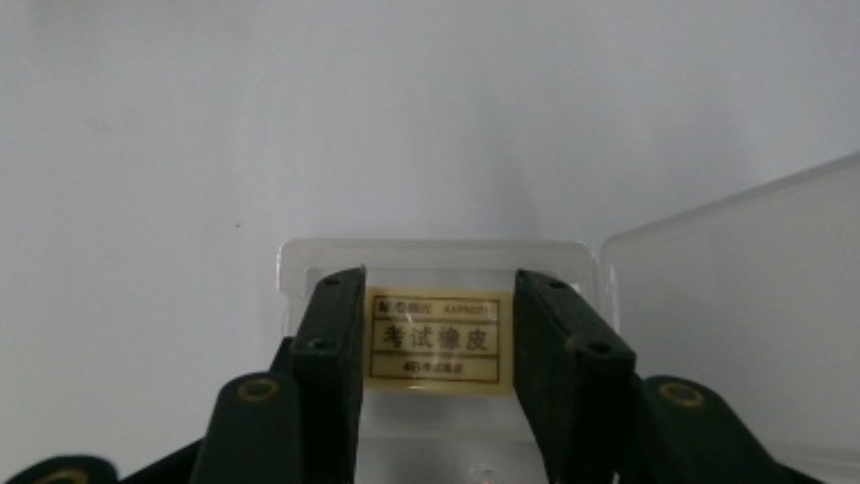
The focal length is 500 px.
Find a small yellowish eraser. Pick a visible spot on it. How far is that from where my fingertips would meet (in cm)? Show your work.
Where the fingertips would meet: at (428, 301), depth: about 11.2 cm
Small yellowish eraser: at (439, 332), depth: about 9.5 cm
Forward = object depth - fingertip depth = 9.5 - 11.2 = -1.7 cm
Right of the fingertips: about 0.1 cm
Down from the fingertips: about 0.5 cm
Total distance = sqrt(forward^2 + right^2 + down^2) = sqrt((-1.7)^2 + 0.1^2 + 0.5^2) = 1.8 cm
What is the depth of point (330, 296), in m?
0.09
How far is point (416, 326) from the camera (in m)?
0.10
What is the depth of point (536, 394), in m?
0.08
